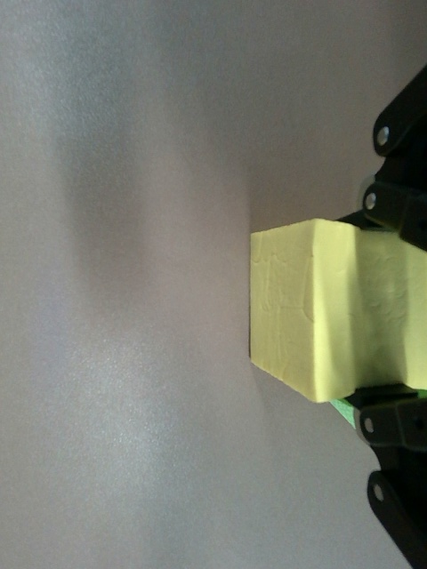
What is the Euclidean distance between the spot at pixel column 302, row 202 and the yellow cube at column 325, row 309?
8.3 cm
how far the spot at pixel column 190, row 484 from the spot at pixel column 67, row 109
18.4 cm
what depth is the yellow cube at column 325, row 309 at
11.4 cm
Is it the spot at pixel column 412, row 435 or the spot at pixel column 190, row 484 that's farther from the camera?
the spot at pixel column 190, row 484
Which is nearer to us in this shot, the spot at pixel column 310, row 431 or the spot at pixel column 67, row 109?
the spot at pixel column 67, row 109
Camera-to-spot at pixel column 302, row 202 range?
17.9 cm
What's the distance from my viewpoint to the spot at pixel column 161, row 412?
16.4 cm
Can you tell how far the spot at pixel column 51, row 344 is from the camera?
14.9 cm
